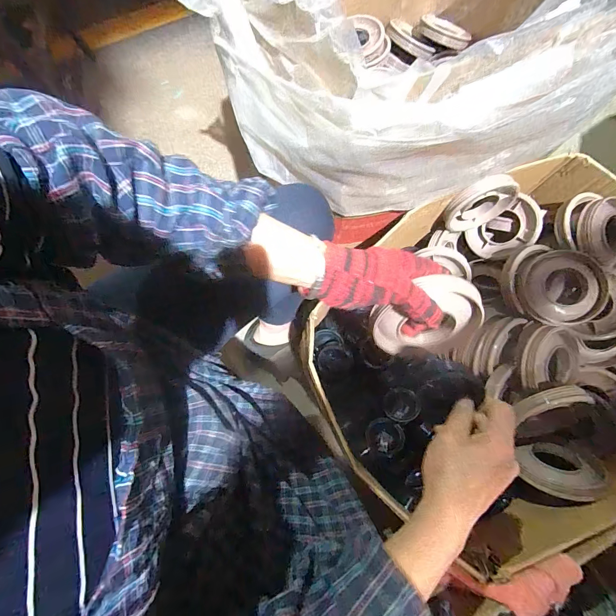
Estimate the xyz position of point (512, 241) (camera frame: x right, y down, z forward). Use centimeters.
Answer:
(38.8, -12.7, 62.4)

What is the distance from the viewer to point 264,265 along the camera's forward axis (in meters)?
0.323

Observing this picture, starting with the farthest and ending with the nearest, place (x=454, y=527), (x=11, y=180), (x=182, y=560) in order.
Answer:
1. (x=182, y=560)
2. (x=454, y=527)
3. (x=11, y=180)

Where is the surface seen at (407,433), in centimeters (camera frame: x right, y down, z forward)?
(18.3, 23.1, 60.8)

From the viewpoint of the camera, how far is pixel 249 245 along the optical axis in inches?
12.03

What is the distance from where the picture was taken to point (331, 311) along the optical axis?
71.1 cm

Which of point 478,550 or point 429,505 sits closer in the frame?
point 429,505

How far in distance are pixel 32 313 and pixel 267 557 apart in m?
0.315

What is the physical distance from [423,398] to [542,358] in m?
0.205

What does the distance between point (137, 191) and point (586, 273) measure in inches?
25.60

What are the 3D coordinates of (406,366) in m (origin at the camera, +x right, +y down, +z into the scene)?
(0.190, 0.114, 0.638)

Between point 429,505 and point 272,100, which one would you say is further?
point 272,100

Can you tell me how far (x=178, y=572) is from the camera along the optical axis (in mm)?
318

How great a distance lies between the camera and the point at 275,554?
0.344 meters

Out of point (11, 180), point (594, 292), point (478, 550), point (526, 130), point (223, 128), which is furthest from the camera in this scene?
point (223, 128)

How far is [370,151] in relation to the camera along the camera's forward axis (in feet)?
1.247

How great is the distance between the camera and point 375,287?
0.316 metres

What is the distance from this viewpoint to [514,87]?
35.6 centimetres

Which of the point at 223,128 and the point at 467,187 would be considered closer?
the point at 467,187

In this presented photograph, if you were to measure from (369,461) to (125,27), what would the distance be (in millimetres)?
1500

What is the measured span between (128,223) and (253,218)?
0.101m

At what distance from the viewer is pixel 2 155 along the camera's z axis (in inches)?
7.62

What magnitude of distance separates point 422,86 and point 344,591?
0.460 metres
